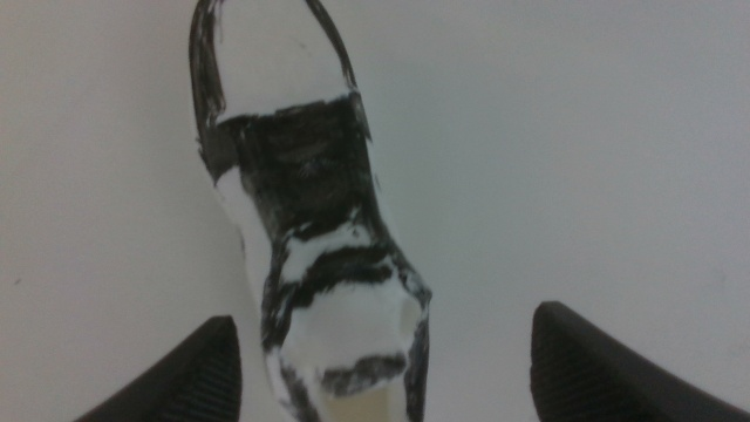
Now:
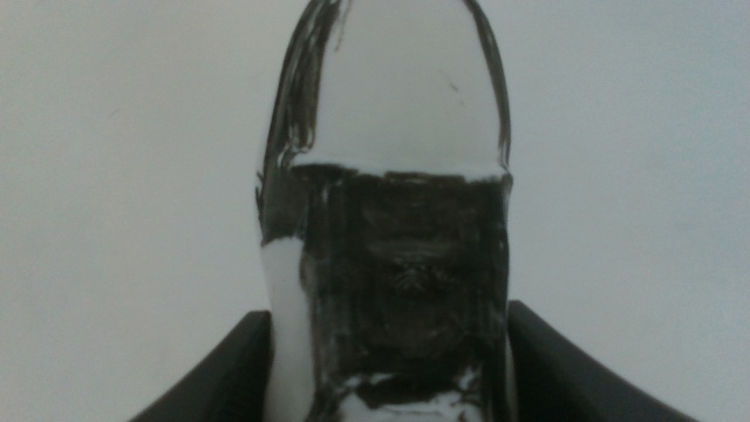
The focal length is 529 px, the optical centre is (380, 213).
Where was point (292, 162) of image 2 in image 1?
moved
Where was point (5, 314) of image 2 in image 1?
out of view
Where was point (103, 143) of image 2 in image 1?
[5, 331]
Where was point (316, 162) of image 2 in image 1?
moved
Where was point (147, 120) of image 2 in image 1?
[73, 290]
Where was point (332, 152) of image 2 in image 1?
moved
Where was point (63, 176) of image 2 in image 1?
out of view
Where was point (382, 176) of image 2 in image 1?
moved
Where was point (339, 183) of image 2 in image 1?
moved
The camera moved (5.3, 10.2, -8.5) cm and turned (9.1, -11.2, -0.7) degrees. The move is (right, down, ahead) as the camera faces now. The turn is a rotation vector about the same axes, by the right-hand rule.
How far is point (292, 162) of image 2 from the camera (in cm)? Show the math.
In image 1: it moved, so can't triangulate
Estimated depth ≈ 9.3 cm
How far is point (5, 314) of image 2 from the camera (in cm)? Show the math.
In image 1: out of view, so can't triangulate
Estimated depth ≈ 26.0 cm
